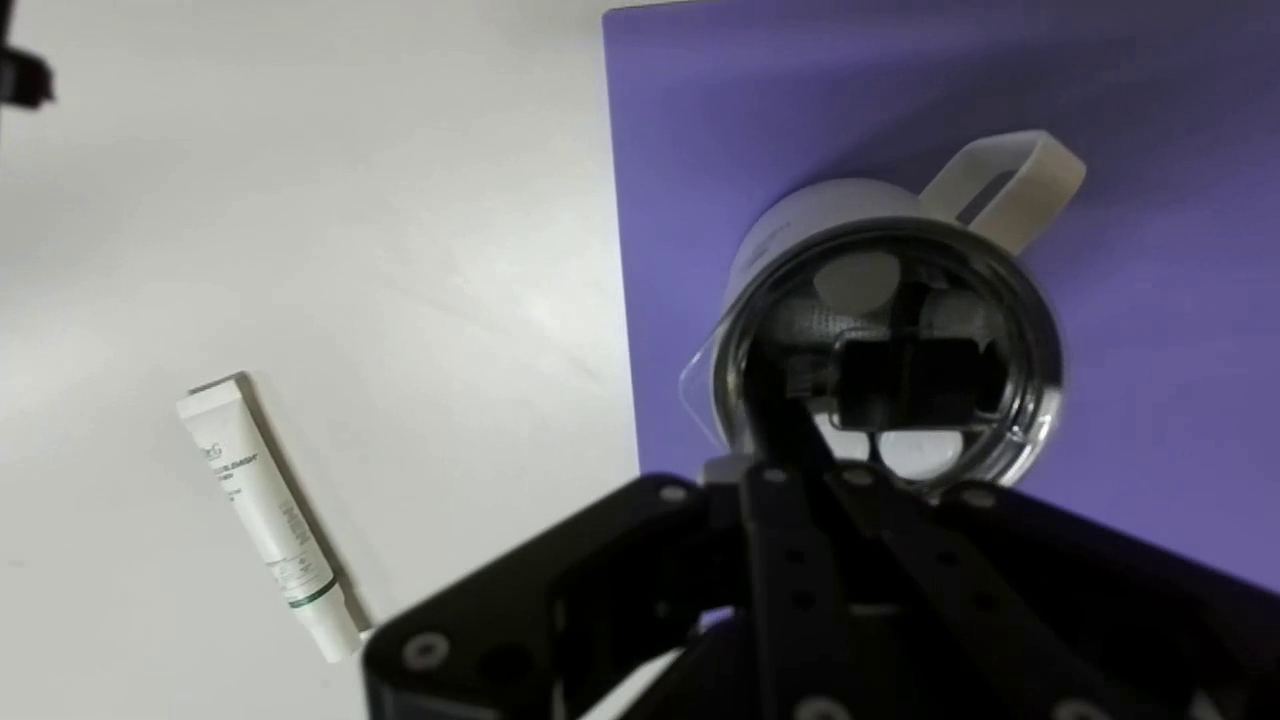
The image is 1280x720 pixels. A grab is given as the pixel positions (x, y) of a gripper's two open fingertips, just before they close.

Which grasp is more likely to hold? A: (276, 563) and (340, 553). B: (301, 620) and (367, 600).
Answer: A

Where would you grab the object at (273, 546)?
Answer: [[233, 542], [359, 531]]

